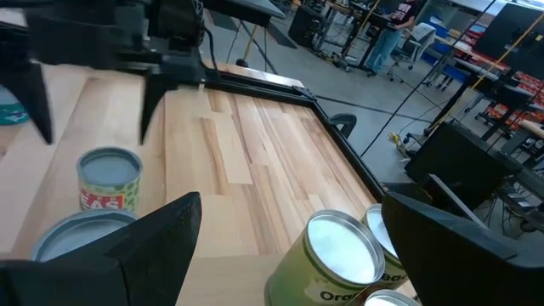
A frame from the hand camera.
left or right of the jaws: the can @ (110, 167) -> left
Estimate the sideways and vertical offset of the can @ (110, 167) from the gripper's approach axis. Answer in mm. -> 191 millimeters to the left, 66 millimeters down
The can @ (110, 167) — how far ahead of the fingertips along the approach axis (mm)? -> 189 millimeters
